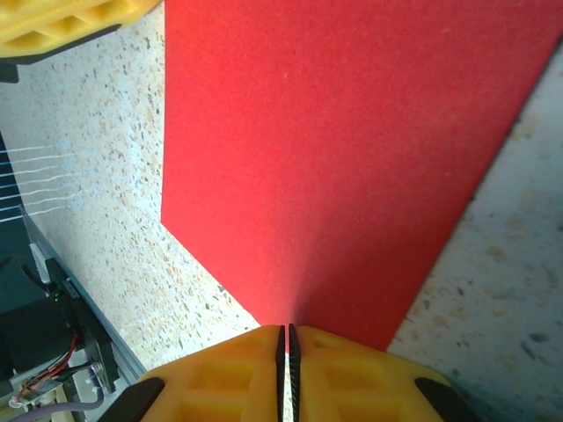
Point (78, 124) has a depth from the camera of 194 mm.
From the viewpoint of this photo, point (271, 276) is 96 mm away.
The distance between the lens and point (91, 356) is 350 mm.
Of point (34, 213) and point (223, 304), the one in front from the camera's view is point (223, 304).
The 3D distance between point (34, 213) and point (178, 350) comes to 397 mm.
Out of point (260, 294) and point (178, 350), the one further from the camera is point (178, 350).
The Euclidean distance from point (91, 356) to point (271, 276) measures 344 mm.
